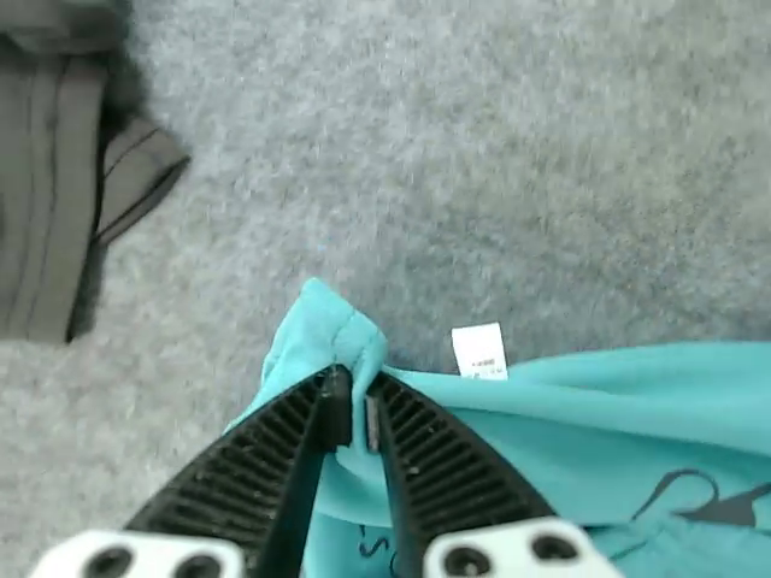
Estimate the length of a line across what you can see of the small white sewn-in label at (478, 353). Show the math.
Physical size: about 1.7 cm
Endpoints: (455, 357), (503, 350)
Size in the image = sqrt((503 - 455)^2 + (357 - 350)^2) = 49 px
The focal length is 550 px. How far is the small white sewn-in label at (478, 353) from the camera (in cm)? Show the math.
Distance from the camera = focal length * physical size / size in the image = 550 * 1.7 / 49 = 19.1 cm
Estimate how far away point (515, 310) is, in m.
0.187
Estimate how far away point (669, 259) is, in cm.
18.5
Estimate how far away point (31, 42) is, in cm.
14.4
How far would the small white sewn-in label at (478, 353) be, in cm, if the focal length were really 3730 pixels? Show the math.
Distance from the camera = focal length * physical size / size in the image = 3730 * 1.7 / 49 = 129.4 cm
